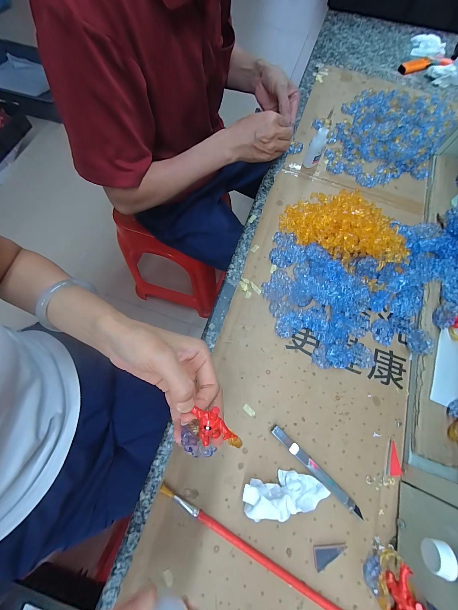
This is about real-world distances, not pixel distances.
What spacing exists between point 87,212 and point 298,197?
178.1cm

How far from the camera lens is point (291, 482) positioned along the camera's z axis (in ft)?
0.927

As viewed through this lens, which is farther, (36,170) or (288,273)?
(36,170)

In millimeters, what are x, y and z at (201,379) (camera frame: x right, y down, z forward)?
(-27, 72, 233)

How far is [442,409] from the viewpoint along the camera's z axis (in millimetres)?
315

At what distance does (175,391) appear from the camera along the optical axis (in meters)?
0.193

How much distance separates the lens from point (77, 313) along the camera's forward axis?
24.9 centimetres

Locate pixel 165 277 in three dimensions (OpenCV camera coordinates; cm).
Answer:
(-30.3, -13.0, 116.1)

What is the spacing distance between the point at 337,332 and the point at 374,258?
5.16 inches

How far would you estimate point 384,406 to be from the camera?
0.329 m

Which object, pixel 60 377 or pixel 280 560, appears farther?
pixel 60 377

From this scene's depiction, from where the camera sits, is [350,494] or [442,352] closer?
[350,494]

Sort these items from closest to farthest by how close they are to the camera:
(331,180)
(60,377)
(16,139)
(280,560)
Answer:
(280,560) < (60,377) < (331,180) < (16,139)

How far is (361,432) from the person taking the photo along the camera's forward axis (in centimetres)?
31.8

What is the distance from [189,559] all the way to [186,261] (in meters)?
0.647

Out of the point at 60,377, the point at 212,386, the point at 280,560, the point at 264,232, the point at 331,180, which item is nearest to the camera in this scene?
the point at 212,386

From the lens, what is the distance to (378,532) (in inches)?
11.21

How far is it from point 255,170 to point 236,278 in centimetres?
47.2

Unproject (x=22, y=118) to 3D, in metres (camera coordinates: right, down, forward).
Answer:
(-1.263, -1.141, 1.482)

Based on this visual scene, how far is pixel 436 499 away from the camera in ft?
0.833

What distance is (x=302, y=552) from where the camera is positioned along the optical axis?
10.77 inches

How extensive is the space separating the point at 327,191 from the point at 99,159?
0.383 metres

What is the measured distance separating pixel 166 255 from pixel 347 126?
0.553 m
